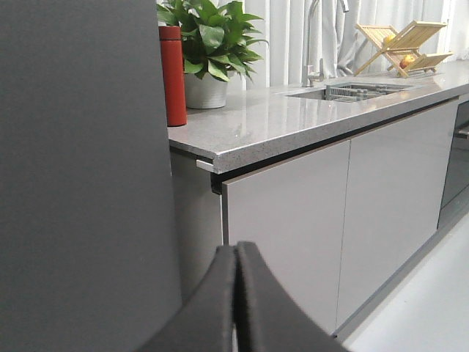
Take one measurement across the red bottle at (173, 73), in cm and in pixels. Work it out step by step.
Physical size ≈ 23.8 cm
Endpoints: (169, 26), (178, 125)
Size in pixels = √((178 − 169)² + (125 − 26)²) = 99 px
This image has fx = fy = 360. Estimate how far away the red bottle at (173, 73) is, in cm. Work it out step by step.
Depth = focal length × physical size ÷ size in pixels = 360 × 23.8 ÷ 99 = 86.5 cm
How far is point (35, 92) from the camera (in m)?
0.484
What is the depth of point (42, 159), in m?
0.512
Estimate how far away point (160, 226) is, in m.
0.701
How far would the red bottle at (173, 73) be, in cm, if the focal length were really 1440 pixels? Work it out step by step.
Depth = focal length × physical size ÷ size in pixels = 1440 × 23.8 ÷ 99 = 346.2 cm
